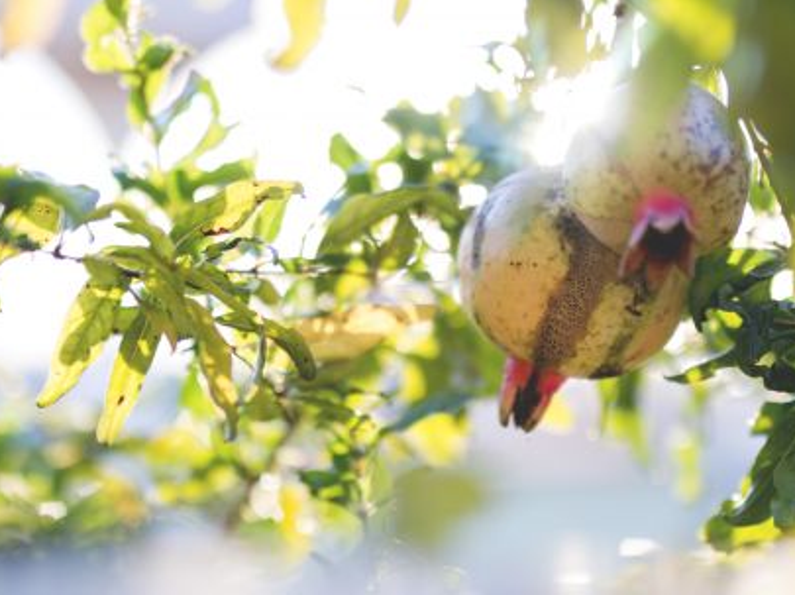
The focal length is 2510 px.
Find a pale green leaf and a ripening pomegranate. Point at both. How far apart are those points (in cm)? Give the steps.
Pale green leaf: pixel (377, 213), depth ≈ 104.5 cm
Ripening pomegranate: pixel (556, 295), depth ≈ 92.3 cm
Difference in the image plane ≈ 7.5 cm
Depth difference = 104.5 - 92.3 = 12.2 cm
Straight-line distance = √(difference in the image plane² + depth difference²) = √(7.5² + 12.2²) = 14.3 cm
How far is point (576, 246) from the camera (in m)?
0.916
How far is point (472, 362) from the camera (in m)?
1.244
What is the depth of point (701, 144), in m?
0.870
